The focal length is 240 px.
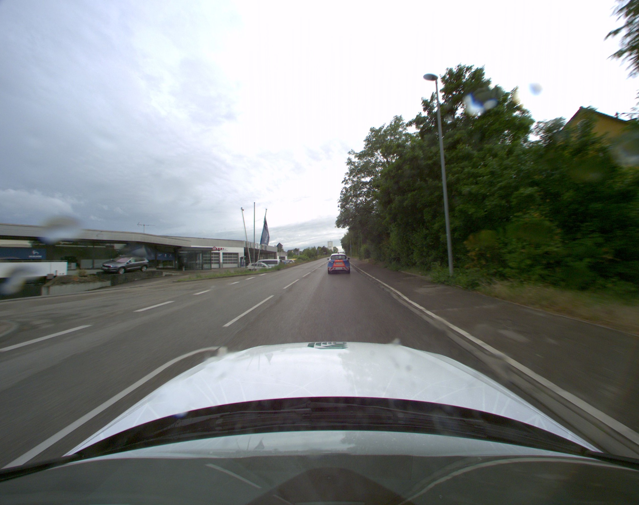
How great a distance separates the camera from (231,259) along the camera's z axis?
4857cm

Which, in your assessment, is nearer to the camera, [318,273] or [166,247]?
[318,273]

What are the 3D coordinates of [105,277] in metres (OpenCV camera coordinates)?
(-21.06, 2.48, 23.06)

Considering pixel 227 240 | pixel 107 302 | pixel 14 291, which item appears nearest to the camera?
pixel 107 302

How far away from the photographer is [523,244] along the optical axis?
7457 millimetres

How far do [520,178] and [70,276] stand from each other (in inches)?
1350

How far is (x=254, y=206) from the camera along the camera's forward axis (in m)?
24.1

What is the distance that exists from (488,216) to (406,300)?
17.7 ft

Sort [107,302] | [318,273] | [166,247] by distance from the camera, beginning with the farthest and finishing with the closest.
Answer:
[166,247] > [318,273] > [107,302]

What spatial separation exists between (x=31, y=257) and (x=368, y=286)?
31.6m

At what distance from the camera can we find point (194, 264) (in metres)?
42.5

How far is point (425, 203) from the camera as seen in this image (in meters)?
11.3

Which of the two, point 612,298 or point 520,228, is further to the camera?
point 520,228

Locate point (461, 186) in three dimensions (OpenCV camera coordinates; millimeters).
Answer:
(5724, -2674, 9979)

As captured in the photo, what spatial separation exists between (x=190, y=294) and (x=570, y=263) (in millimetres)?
12968

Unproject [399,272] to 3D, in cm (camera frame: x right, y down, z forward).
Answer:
(482, 135, 1531)

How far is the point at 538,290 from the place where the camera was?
5.69 metres

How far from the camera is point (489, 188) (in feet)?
28.2

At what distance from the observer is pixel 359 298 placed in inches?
311

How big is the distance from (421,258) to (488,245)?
5.15m

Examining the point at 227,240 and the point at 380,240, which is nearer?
the point at 380,240

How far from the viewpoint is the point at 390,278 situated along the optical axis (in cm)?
1221

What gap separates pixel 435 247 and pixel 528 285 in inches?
258
